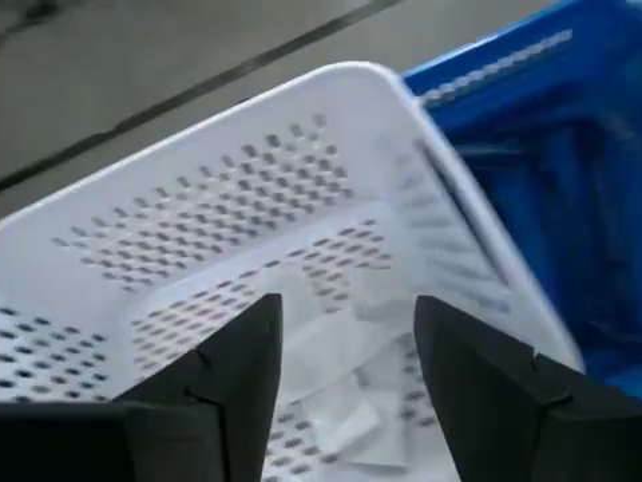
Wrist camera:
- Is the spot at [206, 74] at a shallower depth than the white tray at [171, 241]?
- no
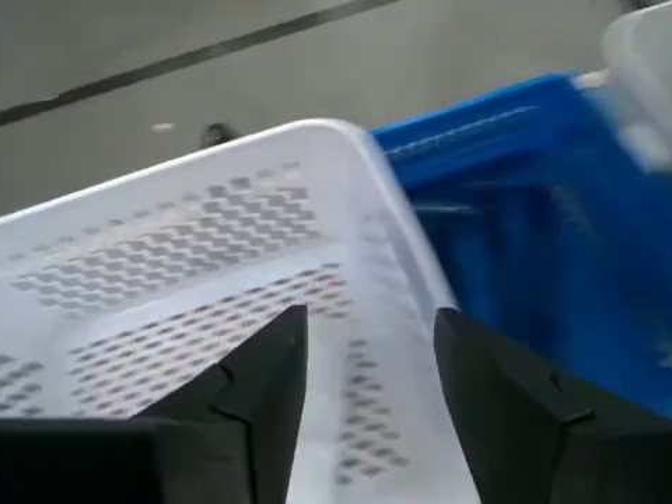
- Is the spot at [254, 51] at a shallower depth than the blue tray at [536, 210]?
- no
